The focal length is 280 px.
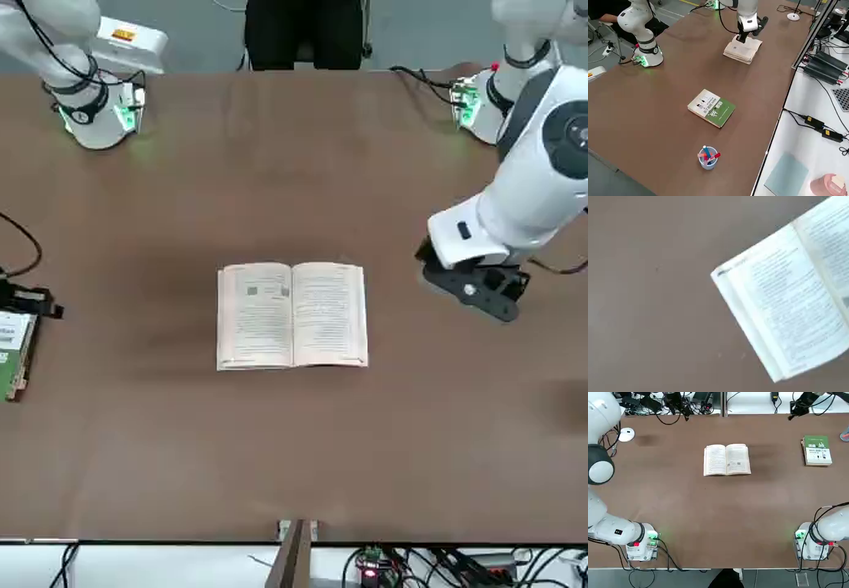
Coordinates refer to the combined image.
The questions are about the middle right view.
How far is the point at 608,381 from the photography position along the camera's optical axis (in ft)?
1.58

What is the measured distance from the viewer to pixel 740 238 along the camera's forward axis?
1.644ft

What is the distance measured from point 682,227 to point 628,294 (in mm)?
151

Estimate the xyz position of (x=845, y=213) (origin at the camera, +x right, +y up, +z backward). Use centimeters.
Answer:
(20.6, 13.0, -48.9)

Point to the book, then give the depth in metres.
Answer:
[819,316], 0.488 metres

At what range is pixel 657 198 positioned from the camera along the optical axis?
0.48 meters

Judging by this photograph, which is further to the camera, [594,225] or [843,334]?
[843,334]

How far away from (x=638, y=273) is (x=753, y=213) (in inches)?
8.95

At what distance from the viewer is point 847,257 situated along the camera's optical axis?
0.49 metres

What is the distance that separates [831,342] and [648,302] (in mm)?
327

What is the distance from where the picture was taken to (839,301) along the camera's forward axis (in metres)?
0.51

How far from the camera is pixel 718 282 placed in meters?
0.50

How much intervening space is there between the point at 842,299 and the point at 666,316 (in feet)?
1.02

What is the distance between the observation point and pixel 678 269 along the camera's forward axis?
490 mm

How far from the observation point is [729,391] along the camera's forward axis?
51.2 cm

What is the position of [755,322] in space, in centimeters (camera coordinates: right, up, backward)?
(6.2, -5.1, -48.8)
